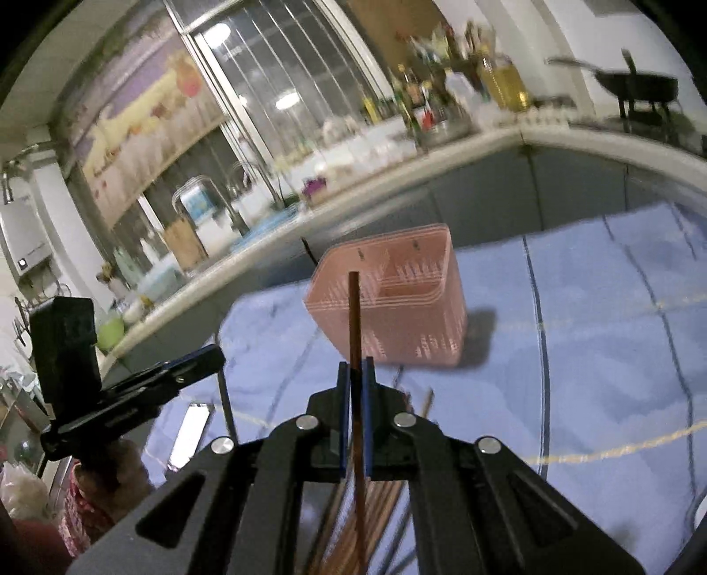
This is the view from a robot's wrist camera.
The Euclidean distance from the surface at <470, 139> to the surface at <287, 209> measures 0.72 meters.
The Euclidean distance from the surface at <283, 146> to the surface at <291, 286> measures 0.98 meters.
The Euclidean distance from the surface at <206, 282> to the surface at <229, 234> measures 0.54 meters.
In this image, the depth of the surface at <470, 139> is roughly 0.70 meters.
